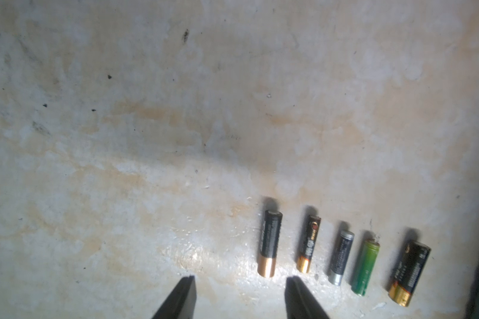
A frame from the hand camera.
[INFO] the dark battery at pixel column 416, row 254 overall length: 4.9 cm
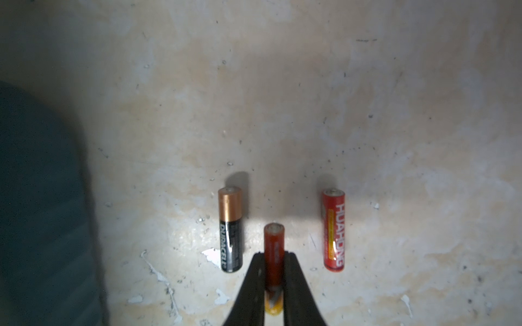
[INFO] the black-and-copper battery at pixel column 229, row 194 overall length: 4.9 cm
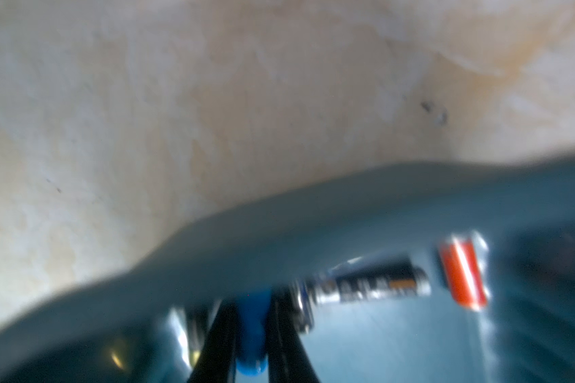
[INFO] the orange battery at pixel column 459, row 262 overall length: 2.9 cm
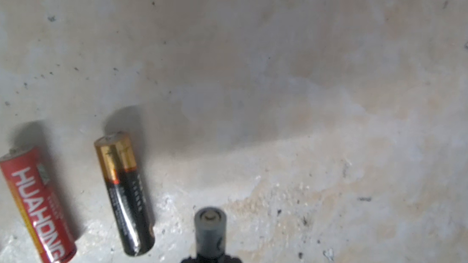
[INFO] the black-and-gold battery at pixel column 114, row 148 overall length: 4.9 cm
